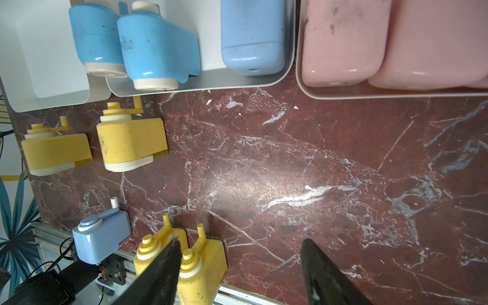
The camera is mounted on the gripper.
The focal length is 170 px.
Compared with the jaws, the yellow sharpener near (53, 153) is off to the left.
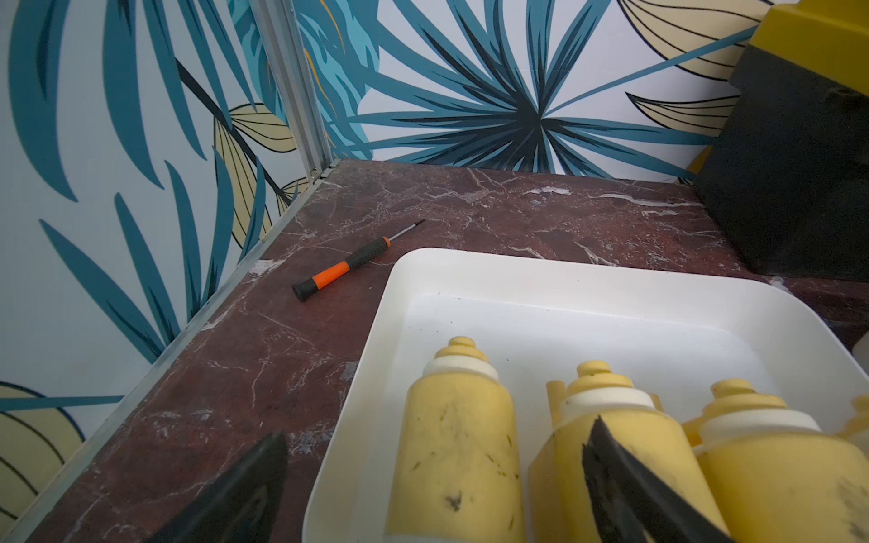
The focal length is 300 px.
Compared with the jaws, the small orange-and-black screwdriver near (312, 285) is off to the left.
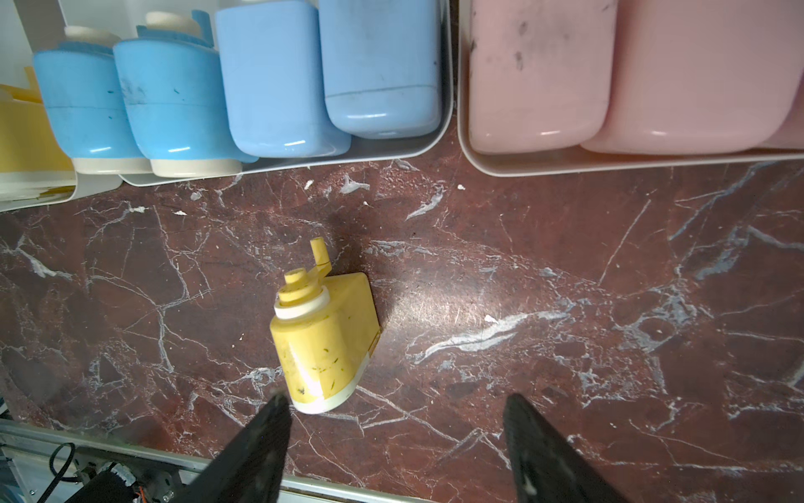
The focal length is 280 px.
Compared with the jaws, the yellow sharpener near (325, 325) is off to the left.
